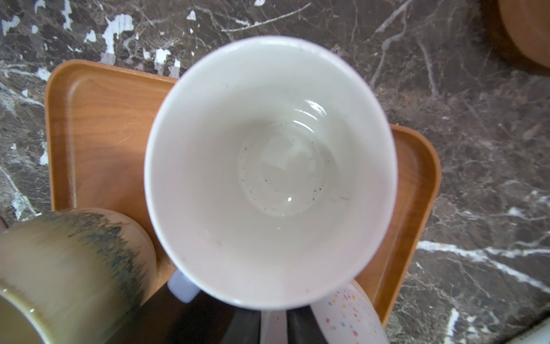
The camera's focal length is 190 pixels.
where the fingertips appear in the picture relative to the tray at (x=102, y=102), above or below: Below
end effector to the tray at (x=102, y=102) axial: 0.110 m
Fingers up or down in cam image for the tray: Up
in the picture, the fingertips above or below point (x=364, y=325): Above
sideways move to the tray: 0.142 m to the left
